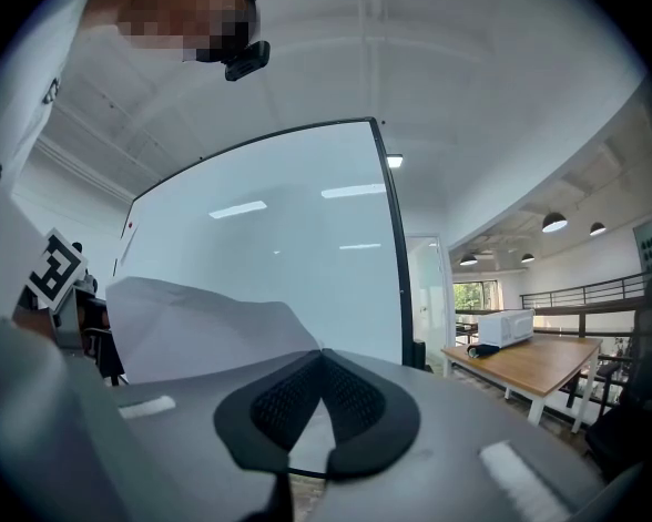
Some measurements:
Q1. Please estimate how far pixel (376,347) lies from pixel (206,140). [centimeters] Roughly is fine.
A1. ~341 centimetres

Q2. Please estimate how far pixel (416,215) lies from pixel (299,359). [centimeters] Roughly is fine.
A2. ~350 centimetres

Q3. Please estimate how far pixel (417,132) lies from pixel (221,188). [centimeters] Roughly is fine.
A3. ~299 centimetres

Q4. What is the distance between the camera and pixel (416,215)? [centimeters] Roughly is fine.
A4. ~297 centimetres

Q5. Is pixel (221,188) nearer to the point the photo was taken from than pixel (376,347)? (Y/N)
A5. N

Q6. Between pixel (417,132) and pixel (340,411), which is further from where the shot was taken?
A6. pixel (417,132)

Q7. Please determine whether pixel (299,359) is closer to the camera than pixel (206,140). (Y/N)
A7. Y

